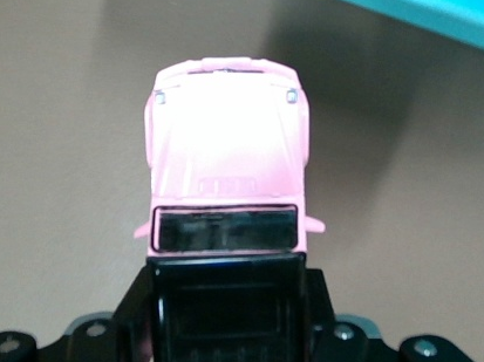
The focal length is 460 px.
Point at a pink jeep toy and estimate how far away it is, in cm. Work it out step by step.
Position in the image: (226, 120)
Edges: (225, 59), (230, 252)
Span in pixels = √((230 − 225)² + (252 − 59)²) = 193 px
Real span ≈ 6.9 cm
Distance = focal length × real span / span in pixels = 460 × 6.9 / 193 = 16.4 cm
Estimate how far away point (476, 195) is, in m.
0.26
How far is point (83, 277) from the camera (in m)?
0.28
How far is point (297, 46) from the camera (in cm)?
24.8
